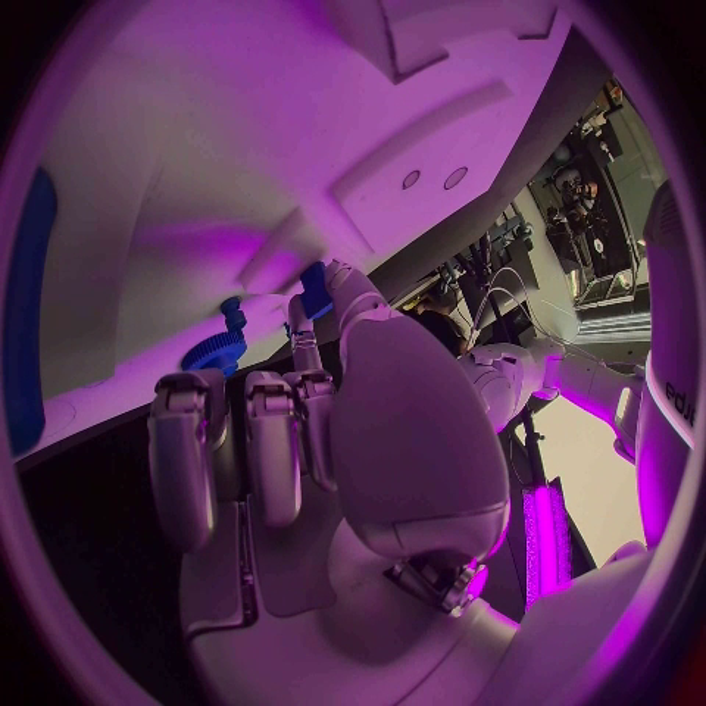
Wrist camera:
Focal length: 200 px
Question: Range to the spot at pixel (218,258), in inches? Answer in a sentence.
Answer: From the viewpoint of this photo, the spot at pixel (218,258) is 3.2 in away.

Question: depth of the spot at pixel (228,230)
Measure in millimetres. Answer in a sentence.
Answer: The depth of the spot at pixel (228,230) is 72 mm.

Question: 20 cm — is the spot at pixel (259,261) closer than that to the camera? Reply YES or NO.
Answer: YES.

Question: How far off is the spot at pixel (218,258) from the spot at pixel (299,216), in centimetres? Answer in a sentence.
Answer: Going straight from the spot at pixel (299,216) to the spot at pixel (218,258) covers 4.4 cm.

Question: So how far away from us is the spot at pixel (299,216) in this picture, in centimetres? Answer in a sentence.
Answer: From the lens, the spot at pixel (299,216) is about 9.0 cm away.

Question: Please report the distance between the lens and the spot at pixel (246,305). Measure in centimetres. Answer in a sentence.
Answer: The distance from the camera to the spot at pixel (246,305) is 13.8 cm.

